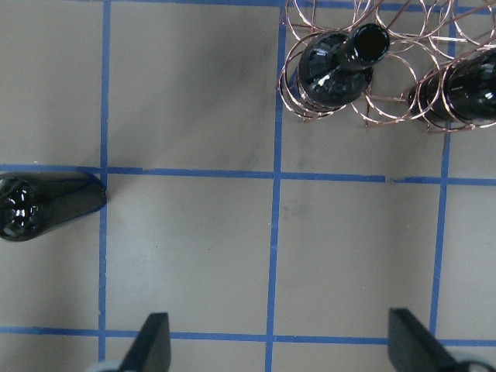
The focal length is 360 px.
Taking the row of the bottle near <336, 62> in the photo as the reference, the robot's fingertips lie below it.
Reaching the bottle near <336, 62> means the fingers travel 6 centimetres right, 15 centimetres up and 16 centimetres forward.
